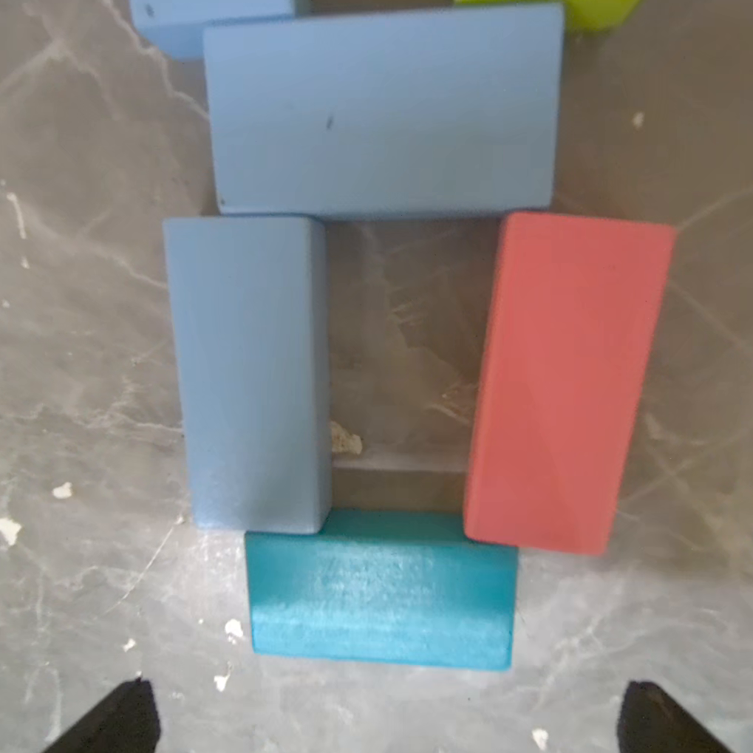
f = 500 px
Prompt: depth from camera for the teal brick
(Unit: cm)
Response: 11.0

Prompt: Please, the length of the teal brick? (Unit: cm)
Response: 5.9

